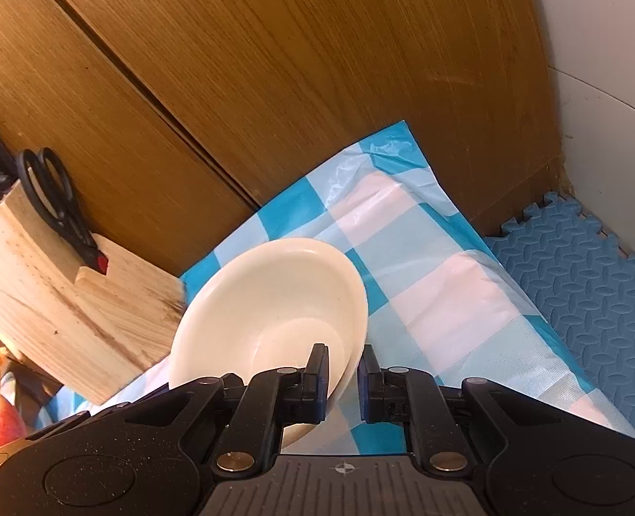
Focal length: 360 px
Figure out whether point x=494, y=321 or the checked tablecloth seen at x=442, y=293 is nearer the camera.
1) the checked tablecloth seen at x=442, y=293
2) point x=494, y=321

2)

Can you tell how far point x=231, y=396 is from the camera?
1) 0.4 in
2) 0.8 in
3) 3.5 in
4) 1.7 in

3)

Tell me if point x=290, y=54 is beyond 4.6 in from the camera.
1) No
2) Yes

2)

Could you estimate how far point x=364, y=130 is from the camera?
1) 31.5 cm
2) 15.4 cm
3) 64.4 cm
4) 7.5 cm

1)

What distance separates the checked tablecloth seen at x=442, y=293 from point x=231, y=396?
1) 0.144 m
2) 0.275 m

1)

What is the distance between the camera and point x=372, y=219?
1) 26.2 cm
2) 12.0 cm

1)

